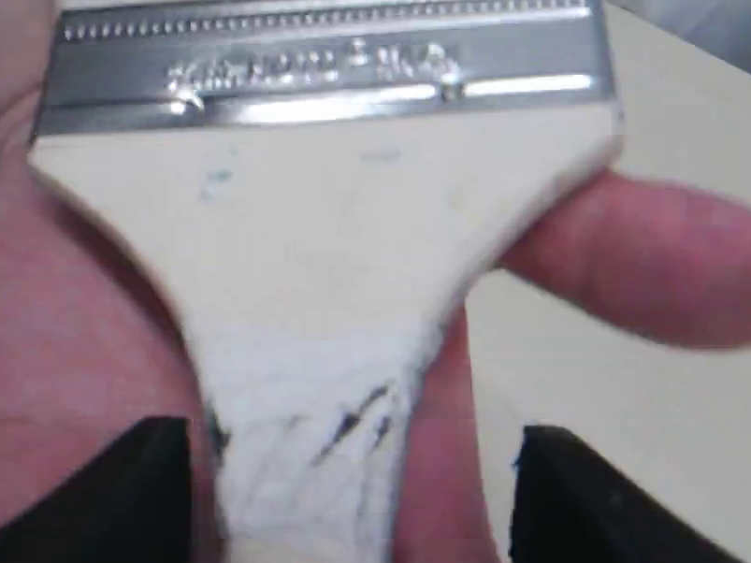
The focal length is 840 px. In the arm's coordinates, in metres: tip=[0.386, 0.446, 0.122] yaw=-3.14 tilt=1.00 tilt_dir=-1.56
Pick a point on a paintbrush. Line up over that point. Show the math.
Paintbrush: pixel (316, 218)
Spot straight below the gripper: (352, 485)
Offset right in the picture ≈ -0.006 m
Offset up in the picture ≈ 0.029 m
Picture right, in the arm's axes = (cos(yaw), sin(yaw)) = (cos(-3.14), sin(-3.14)) = (-1.000, -0.002)
Picture up, in the arm's axes = (-sin(yaw), cos(yaw)) = (0.002, -1.000)
Move = offset right * picture right + offset up * picture up = -0.006 * (-1.000, -0.002) + 0.029 * (0.002, -1.000) = (0.006, -0.029) m
New position = tip + move = (0.386, 0.446) + (0.006, -0.029) = (0.392, 0.417) m
Distance to move = sqrt(0.006^2 + (-0.029)^2) = 0.030 m
Lined up to begin with (within 0.02 m)? 0.030 >= 0.02, so no
